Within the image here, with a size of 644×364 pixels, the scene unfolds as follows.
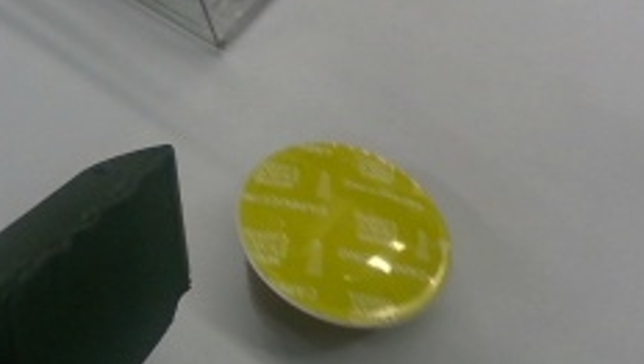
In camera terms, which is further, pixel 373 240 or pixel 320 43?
pixel 320 43

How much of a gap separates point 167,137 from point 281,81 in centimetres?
4.0

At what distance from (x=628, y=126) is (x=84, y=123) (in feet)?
0.579

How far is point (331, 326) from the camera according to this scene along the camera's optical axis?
17.2cm

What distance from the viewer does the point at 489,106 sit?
19.3cm

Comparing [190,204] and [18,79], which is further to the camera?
[18,79]

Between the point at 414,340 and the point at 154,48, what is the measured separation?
129mm

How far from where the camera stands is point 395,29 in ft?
0.683

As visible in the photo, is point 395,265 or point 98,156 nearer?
point 395,265

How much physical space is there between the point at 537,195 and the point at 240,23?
11.7 cm

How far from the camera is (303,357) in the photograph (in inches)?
6.67

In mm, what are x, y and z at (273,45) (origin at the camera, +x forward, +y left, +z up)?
(209, 16, 47)

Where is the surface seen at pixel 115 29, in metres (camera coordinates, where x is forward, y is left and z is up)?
(0.217, 0.070, 0.053)

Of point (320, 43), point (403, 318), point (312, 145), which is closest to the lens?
point (403, 318)

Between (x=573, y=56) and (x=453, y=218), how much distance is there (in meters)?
0.075

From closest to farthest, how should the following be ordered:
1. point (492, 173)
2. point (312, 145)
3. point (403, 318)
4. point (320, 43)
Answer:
1. point (403, 318)
2. point (312, 145)
3. point (492, 173)
4. point (320, 43)

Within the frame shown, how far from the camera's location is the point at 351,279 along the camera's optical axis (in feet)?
0.444

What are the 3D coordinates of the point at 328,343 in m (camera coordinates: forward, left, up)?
(0.170, -0.003, -0.044)

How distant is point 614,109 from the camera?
0.189 metres

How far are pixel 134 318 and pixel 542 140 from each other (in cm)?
14.6

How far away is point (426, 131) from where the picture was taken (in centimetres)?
19.2

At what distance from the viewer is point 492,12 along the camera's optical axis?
0.682 ft

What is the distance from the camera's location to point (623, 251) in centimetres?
17.1
